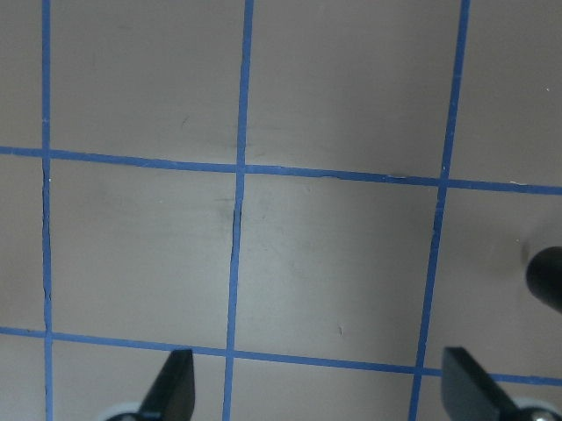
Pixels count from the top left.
Let me know the depth of pixel (101, 262). (in cm)
51.3 cm, roughly.
Give me the range from the camera to pixel (538, 48). (in cm)
Close to 45.1 cm.
Estimate the distance that separates pixel (101, 262) and pixel (427, 174). (in cm)
Around 41.5 cm.
Along the viewing direction, how far away is pixel (427, 174) in cm?
That's 47.7 cm.
distance camera pixel (357, 189)
(in cm)
That's 48.3 cm.
Pixel (517, 20) is how far from the camera in cm?
About 44.8 cm from the camera.
